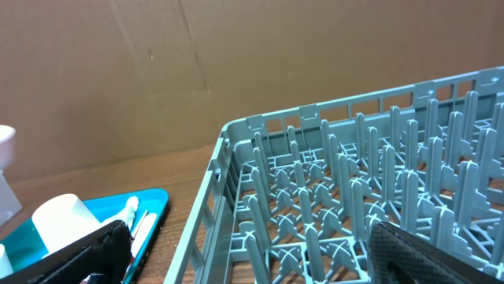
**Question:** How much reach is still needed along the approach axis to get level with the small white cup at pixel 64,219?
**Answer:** 20.3 centimeters

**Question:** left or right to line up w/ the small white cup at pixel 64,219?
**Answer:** left

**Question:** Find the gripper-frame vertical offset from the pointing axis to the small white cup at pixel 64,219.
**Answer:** down 17.6 centimeters

